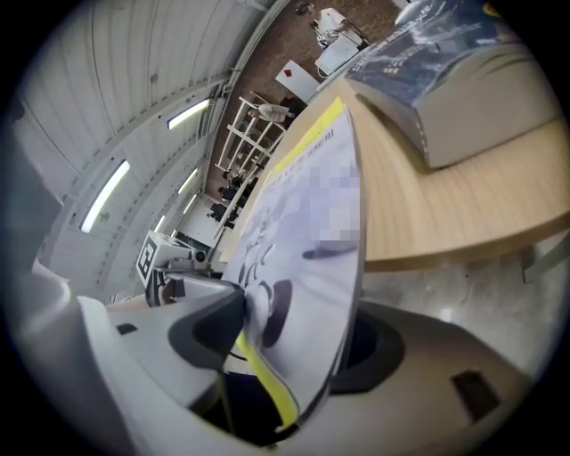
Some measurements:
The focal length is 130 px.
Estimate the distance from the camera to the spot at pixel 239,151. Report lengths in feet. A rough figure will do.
~14 ft
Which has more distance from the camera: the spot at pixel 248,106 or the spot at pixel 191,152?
The spot at pixel 191,152
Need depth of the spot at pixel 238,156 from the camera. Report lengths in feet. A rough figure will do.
~14 ft
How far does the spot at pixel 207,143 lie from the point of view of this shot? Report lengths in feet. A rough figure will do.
~15 ft
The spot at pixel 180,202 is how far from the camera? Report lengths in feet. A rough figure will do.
~16 ft
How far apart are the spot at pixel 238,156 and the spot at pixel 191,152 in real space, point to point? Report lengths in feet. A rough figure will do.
~6 ft
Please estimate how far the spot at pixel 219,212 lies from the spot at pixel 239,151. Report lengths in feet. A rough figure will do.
~7 ft
